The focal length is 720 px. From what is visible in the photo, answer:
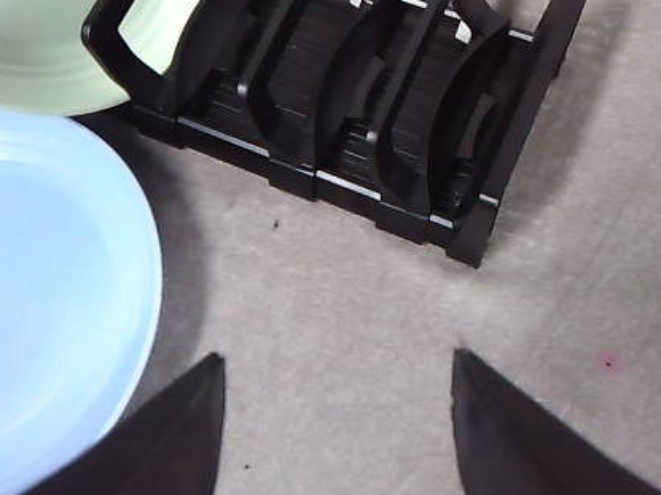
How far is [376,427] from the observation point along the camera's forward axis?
31.0 centimetres

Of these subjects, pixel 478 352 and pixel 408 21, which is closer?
pixel 478 352

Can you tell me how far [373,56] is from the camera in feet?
1.13

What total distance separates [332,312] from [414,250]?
0.05 metres

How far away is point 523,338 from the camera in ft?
1.03

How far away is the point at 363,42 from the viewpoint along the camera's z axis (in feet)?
1.09

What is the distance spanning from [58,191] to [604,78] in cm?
27.1

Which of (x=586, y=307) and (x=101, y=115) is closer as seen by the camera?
(x=586, y=307)

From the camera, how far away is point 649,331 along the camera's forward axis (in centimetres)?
30.9

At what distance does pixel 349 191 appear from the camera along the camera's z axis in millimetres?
320

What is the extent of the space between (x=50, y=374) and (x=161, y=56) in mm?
157

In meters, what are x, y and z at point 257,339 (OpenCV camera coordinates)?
(-0.033, 0.041, 0.325)

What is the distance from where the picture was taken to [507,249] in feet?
1.07

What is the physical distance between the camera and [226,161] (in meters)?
0.35

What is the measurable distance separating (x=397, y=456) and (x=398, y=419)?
0.01 metres

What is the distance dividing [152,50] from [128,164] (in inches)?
2.27

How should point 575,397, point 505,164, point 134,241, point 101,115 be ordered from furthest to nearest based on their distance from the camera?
point 101,115
point 134,241
point 575,397
point 505,164

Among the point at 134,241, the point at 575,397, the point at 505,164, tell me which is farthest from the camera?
the point at 134,241

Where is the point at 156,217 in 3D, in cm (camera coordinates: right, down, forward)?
(-8.4, -1.5, 34.7)

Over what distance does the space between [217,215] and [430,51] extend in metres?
0.13

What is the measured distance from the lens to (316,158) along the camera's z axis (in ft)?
1.04

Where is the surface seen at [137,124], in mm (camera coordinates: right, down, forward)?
(-95, -61, 351)

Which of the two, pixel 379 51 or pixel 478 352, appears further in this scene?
pixel 379 51
